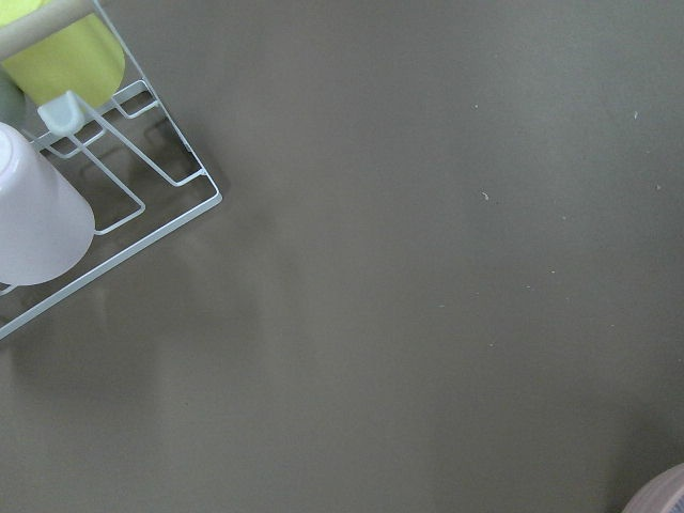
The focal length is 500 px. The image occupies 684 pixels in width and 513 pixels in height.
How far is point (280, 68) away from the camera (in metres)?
0.454

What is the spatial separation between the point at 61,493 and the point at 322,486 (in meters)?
0.191

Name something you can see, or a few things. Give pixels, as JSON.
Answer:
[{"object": "cup rack", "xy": [118, 192]}]

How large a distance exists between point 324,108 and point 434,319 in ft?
0.686

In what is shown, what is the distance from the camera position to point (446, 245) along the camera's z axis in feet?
1.370

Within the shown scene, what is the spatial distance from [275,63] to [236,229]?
0.161 m

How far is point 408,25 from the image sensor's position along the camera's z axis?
0.469m

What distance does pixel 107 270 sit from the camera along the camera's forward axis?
15.89 inches

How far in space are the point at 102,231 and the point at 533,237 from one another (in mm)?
358

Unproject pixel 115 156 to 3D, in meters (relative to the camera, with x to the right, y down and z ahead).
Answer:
(-0.194, -0.088, 0.426)

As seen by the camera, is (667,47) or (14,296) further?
(667,47)

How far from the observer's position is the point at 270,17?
467 millimetres

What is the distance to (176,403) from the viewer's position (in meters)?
0.380

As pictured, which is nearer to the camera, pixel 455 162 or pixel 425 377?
pixel 425 377

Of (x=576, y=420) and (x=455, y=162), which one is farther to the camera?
(x=455, y=162)

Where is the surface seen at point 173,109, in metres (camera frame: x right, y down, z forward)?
(-0.150, -0.133, 0.441)

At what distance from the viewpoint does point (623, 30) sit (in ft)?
1.556

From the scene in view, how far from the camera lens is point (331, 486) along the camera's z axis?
36.9cm
